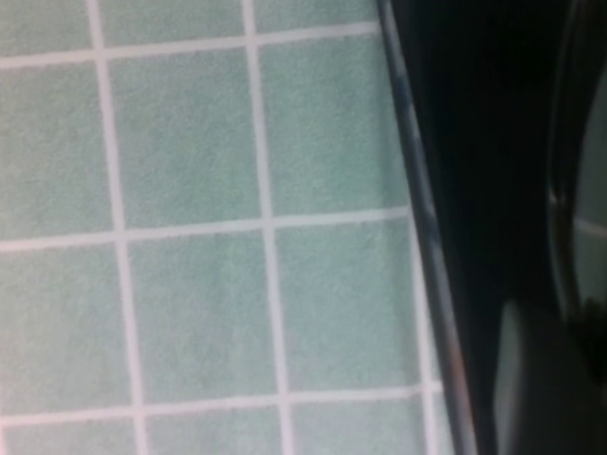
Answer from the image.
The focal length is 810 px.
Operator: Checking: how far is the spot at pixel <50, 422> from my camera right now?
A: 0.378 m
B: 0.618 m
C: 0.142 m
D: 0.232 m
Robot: D
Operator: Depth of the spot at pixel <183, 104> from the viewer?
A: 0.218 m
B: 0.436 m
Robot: A
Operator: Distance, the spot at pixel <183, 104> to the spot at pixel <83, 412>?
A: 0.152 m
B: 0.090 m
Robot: B
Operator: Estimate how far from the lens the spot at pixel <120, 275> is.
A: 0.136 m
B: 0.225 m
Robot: B
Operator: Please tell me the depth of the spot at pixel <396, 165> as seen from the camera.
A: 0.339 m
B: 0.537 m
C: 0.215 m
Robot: C
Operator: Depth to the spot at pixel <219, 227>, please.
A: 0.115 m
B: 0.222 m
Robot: B
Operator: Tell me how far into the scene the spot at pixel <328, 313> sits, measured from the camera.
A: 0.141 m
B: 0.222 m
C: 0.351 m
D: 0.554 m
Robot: B
